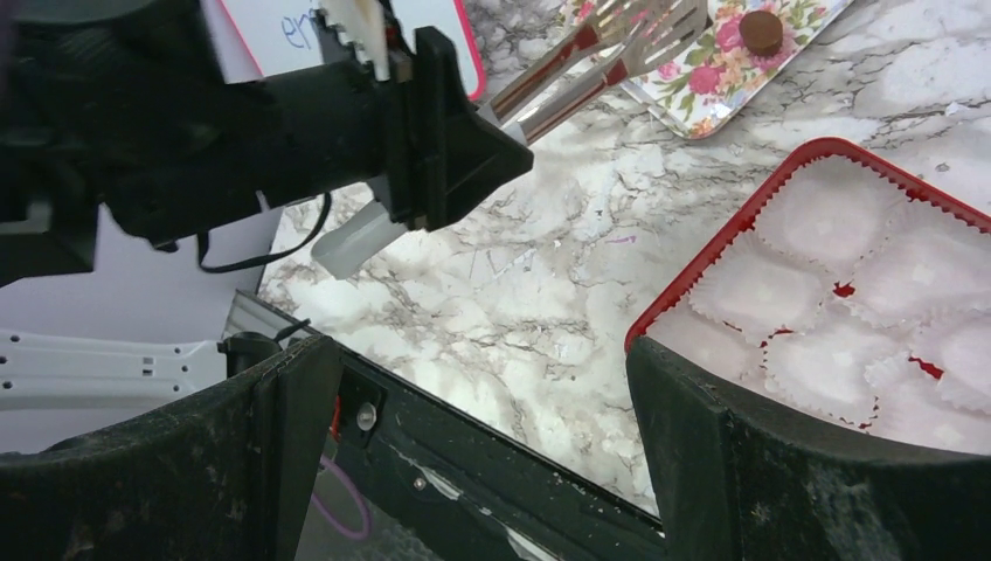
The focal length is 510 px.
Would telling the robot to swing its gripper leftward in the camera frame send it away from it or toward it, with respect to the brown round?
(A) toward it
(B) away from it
B
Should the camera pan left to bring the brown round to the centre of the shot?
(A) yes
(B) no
B
